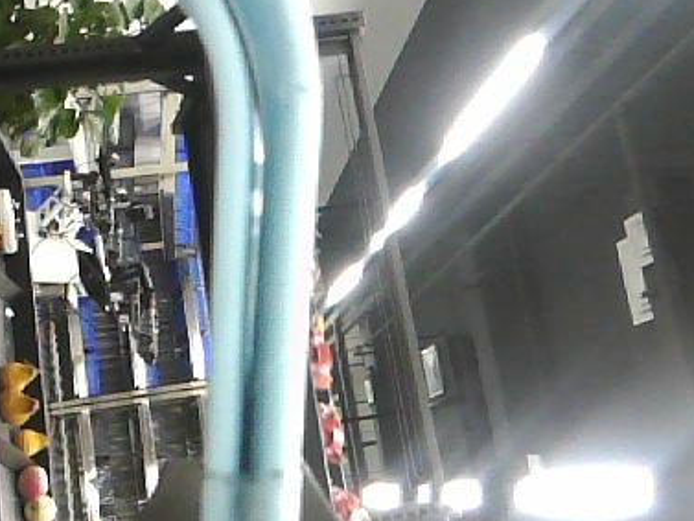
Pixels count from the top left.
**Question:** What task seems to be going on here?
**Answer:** Unclear, no obvious task

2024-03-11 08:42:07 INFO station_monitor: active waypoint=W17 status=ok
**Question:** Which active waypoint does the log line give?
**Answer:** The active waypoint is W17.

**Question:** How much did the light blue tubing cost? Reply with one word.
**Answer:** Unknown

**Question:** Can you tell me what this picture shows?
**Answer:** A tilted indoor view with thick light blue tubes in front, bright ceiling lights, green leaves, and metal and blue equipment in the background.

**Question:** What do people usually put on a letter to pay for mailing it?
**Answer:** A postage stamp

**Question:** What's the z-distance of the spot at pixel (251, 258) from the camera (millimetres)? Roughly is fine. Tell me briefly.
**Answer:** It's roughly 114 millimeters from the lens.

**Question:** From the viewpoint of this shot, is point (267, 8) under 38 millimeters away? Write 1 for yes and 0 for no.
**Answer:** 0

